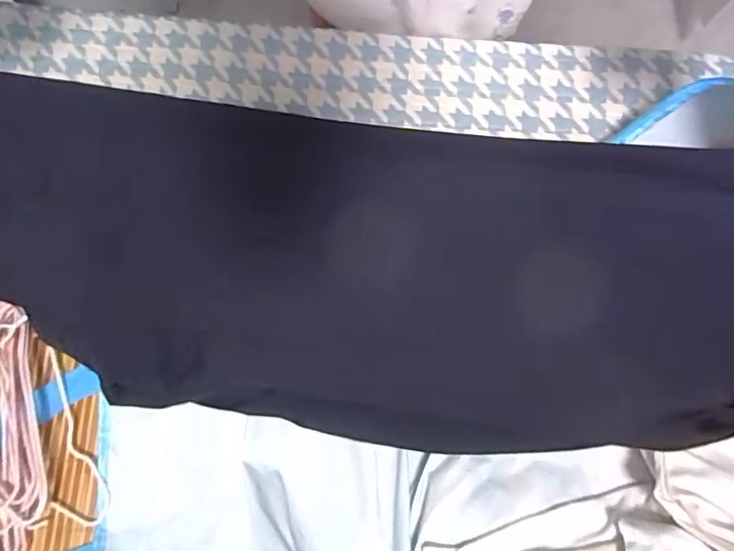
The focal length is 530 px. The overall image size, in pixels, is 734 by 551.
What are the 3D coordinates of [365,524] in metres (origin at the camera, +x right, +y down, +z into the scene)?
(-0.002, 0.217, 0.484)

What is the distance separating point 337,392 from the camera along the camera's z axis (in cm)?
50.7

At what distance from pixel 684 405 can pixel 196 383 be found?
1.405 feet

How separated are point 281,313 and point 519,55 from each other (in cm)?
37.8

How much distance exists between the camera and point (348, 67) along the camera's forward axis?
56.8cm

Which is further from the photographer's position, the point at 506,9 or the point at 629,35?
the point at 629,35

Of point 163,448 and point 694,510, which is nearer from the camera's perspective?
point 694,510

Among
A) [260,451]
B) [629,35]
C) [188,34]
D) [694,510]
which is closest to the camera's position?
[694,510]

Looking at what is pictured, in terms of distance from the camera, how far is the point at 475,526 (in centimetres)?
46.6

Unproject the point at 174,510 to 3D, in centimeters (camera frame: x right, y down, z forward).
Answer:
(-17.6, 21.1, 49.8)

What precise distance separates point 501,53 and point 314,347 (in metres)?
0.375

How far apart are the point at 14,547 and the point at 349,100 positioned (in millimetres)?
528

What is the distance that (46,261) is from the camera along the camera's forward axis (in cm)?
50.0

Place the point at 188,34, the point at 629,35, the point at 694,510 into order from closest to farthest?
the point at 694,510 < the point at 188,34 < the point at 629,35

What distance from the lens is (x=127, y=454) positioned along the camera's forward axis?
505 millimetres

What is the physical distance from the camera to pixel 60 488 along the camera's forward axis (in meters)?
0.507

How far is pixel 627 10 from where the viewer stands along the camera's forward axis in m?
1.194

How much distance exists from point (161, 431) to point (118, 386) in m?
0.064

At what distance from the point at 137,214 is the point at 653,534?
1.718 feet

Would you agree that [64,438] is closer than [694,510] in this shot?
No

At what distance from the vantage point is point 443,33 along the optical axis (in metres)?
0.578

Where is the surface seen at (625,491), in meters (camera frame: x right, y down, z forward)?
(0.228, 0.189, 0.487)

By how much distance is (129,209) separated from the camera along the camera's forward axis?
51.1 cm
